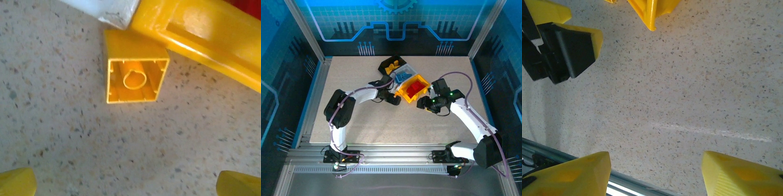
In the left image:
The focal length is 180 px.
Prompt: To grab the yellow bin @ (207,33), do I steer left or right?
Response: right

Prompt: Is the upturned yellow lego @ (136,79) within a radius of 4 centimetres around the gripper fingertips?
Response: nope

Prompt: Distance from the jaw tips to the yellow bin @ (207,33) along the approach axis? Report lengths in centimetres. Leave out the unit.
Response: 2.6

